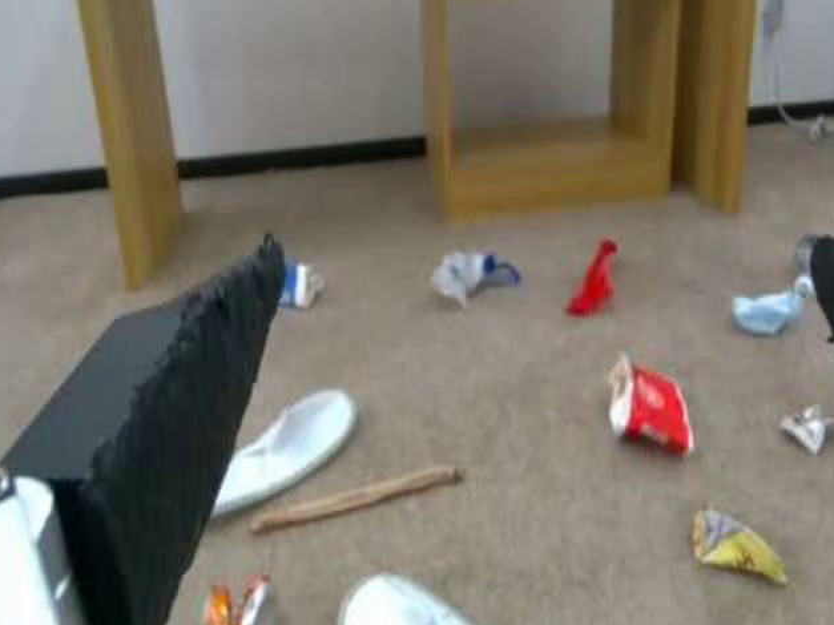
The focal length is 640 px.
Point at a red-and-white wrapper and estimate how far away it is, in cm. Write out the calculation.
Position in the image: (645, 410)
Endpoints: (612, 392), (688, 415)
Apparent size = sqrt((688 - 612)**2 + (415 - 392)**2) = 79 px
Actual size ~ 10.7 cm
Depth = focal length * actual size / apparent size = 640 * 10.7 / 79 = 86.7 cm
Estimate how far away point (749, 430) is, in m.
0.884
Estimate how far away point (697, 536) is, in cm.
71.6
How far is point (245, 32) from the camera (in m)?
1.767
